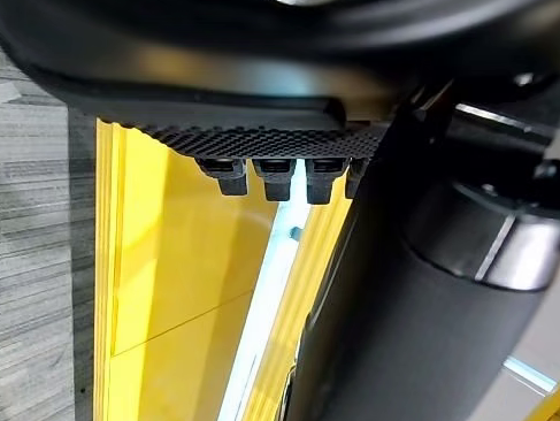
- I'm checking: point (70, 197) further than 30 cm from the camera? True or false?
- true
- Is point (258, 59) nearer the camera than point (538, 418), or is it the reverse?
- Closer: point (258, 59)
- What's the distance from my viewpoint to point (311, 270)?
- Its depth is about 36.6 cm.
